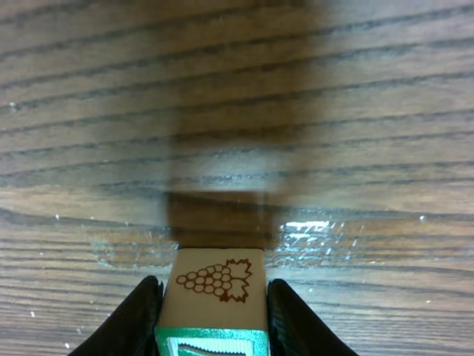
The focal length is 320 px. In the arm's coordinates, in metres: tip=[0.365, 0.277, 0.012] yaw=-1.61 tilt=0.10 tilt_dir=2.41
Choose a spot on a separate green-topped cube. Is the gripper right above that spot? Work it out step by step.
Separate green-topped cube: at (213, 312)
Going straight down, the gripper lands at: (222, 294)
Error right in the image ≈ -0.001 m
Error up in the image ≈ 0.004 m
Image right, in the arm's axes = (cos(yaw), sin(yaw)) = (cos(-1.61), sin(-1.61)) = (-0.039, -0.999)
Image up, in the arm's axes = (-sin(yaw), cos(yaw)) = (0.999, -0.039)
Move = error right × image right + error up × image up = -0.001 × (-0.039, -0.999) + 0.004 × (0.999, -0.039) = (0.004, 0.001) m
Goal = tip + move = (0.365, 0.277) + (0.004, 0.001) = (0.369, 0.278) m
Distance to move = √(0.004² + 0.001²) = 0.004 m
Lined up (within 0.02 m)? 0.004 < 0.02, so yes
